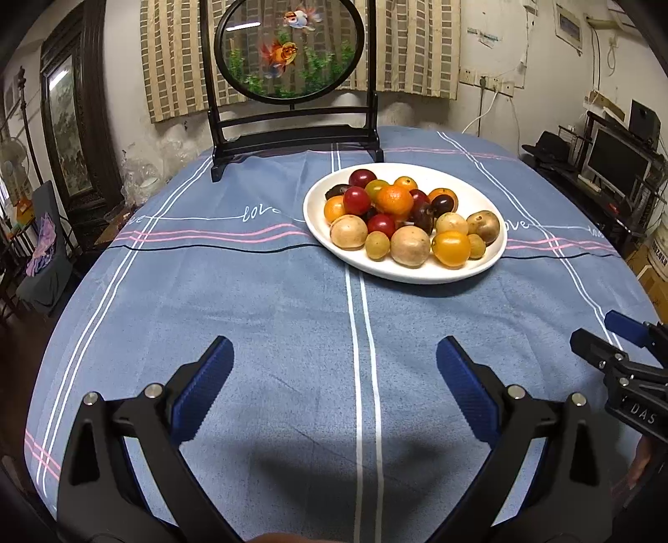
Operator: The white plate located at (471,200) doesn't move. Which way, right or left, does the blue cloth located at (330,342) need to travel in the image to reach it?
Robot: right
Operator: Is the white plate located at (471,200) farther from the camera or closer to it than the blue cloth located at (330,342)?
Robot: farther
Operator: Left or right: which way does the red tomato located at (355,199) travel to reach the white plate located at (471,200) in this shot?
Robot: right
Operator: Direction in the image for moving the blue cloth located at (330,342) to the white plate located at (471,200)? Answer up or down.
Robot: up
